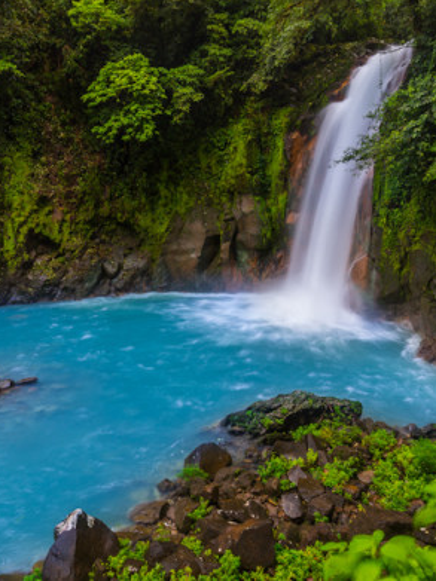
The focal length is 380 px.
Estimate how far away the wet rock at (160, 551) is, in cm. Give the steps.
Edges: (145, 552), (178, 552)
True size ≈ 25.6 cm
Apparent size = 178 − 145 = 33 px
Depth = focal length × true size / apparent size = 380 × 25.6 / 33 = 294.8 cm
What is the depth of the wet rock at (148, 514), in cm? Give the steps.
Edges: (128, 517), (167, 509)
True size ≈ 40.5 cm
Apparent size = √((167 − 128)² + (517 − 509)²) = 40 px
Depth = focal length × true size / apparent size = 380 × 40.5 / 40 = 384.8 cm
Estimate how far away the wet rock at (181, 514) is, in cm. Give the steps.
Edges: (189, 498), (178, 531)
True size ≈ 34.2 cm
Apparent size = √((189 − 178)² + (531 − 498)²) = 35 px
Depth = focal length × true size / apparent size = 380 × 34.2 / 35 = 371.3 cm
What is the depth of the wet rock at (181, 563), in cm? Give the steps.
Edges: (159, 564), (201, 564)
True size ≈ 31.2 cm
Apparent size = 201 − 159 = 42 px
Depth = focal length × true size / apparent size = 380 × 31.2 / 42 = 282.3 cm
